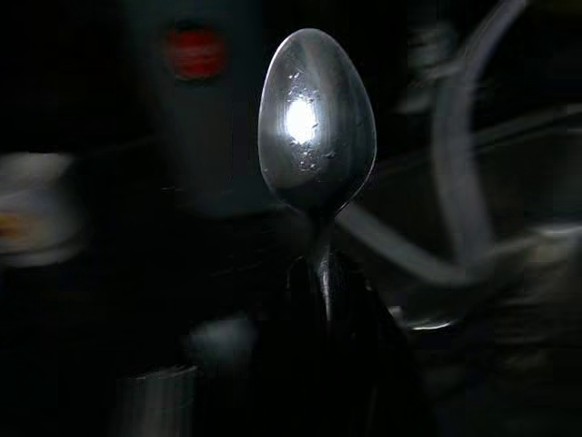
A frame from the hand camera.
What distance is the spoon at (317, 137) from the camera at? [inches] The spoon at (317, 137) sits about 4.9 in away.
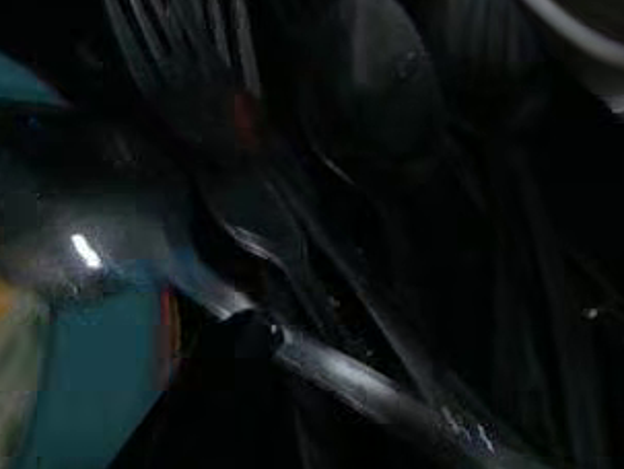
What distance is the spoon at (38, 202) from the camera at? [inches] The spoon at (38, 202) sits about 6.4 in away.
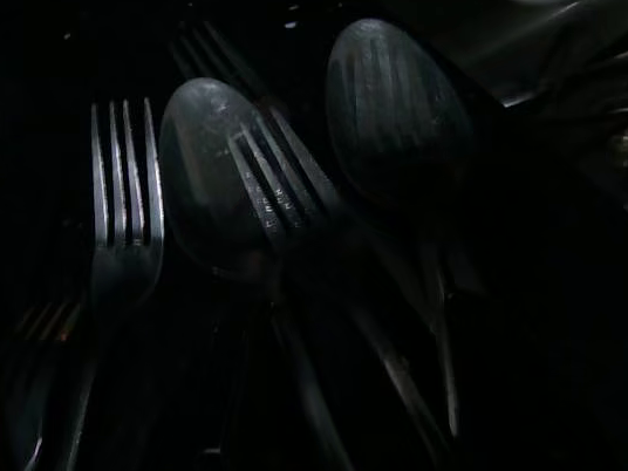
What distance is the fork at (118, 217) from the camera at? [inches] The fork at (118, 217) sits about 5.8 in away.
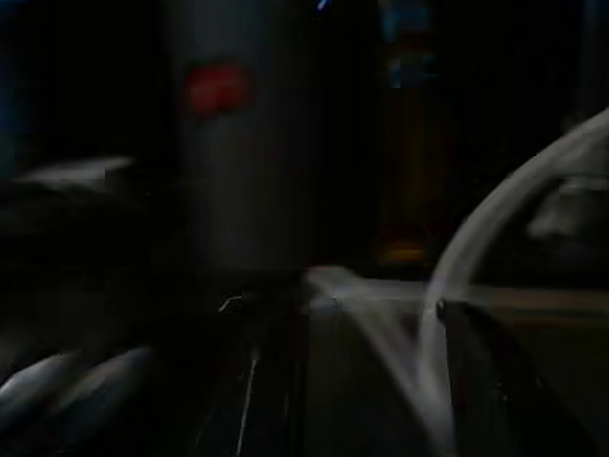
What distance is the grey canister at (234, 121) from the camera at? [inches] The grey canister at (234, 121) sits about 18.3 in away.
